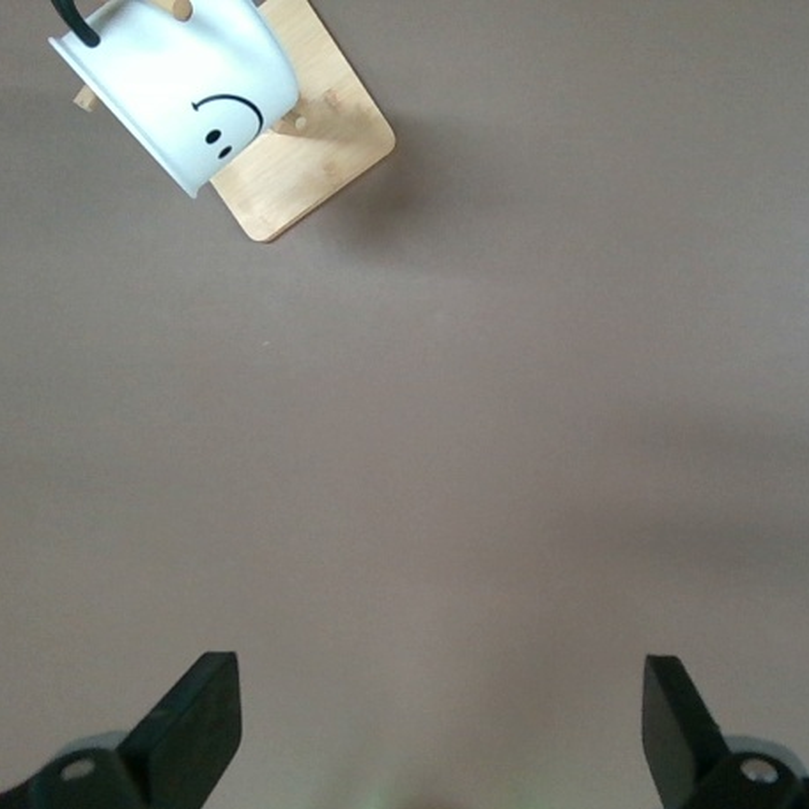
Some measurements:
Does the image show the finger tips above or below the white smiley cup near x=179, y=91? below
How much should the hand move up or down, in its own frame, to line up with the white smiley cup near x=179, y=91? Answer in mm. 213 up
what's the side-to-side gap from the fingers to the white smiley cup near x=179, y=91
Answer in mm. 139 left
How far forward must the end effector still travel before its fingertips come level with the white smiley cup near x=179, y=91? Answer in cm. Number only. 18.7
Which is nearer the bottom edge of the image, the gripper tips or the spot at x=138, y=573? the gripper tips
